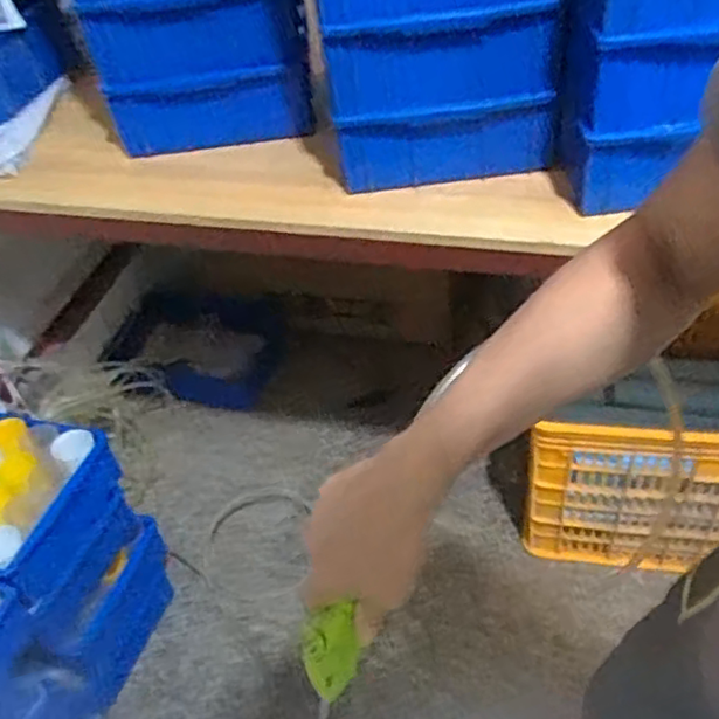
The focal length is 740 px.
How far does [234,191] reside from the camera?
1.01 meters

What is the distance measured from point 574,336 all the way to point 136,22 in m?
0.80

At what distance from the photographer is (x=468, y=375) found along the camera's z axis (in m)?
0.42

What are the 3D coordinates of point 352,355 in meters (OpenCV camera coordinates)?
(-0.010, 0.006, 1.903)

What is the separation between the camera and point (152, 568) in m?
1.38

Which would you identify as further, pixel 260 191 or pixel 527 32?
pixel 260 191

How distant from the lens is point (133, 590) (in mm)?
1322

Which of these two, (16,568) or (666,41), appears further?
(16,568)

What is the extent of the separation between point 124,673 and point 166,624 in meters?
0.12

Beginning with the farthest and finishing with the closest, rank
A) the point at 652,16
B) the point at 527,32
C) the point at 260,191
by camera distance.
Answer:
the point at 260,191
the point at 527,32
the point at 652,16

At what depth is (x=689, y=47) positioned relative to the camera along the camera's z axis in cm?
75.6

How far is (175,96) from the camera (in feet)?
3.45

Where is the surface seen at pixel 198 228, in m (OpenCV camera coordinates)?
(-0.205, -0.161, 0.999)

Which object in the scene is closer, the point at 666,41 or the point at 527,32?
the point at 666,41

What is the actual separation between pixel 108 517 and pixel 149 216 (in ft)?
1.75

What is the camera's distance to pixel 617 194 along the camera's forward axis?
86.0cm

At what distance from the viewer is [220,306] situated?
1.86 m

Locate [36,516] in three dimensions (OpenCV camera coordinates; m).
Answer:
(-0.473, 0.241, 1.112)

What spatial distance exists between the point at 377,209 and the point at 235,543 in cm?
84.5

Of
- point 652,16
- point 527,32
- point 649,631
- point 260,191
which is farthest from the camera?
point 260,191

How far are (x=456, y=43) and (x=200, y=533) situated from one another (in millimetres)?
1082

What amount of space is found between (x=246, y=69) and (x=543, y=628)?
3.442 feet

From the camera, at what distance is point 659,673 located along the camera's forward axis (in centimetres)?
59.4
